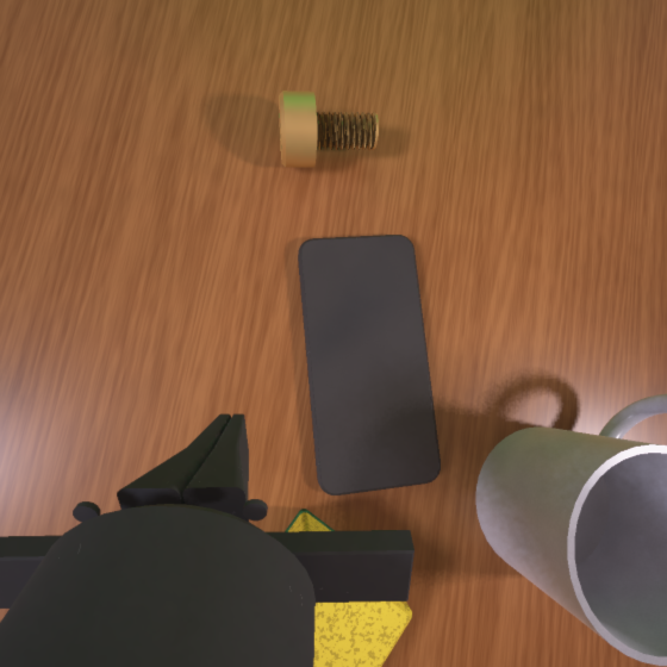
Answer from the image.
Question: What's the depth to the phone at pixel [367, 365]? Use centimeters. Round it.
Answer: 22

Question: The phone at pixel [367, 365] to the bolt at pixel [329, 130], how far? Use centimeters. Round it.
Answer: 13

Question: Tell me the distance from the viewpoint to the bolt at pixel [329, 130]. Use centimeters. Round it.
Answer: 22

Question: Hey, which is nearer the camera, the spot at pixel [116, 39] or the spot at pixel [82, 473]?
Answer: spot at pixel [82, 473]

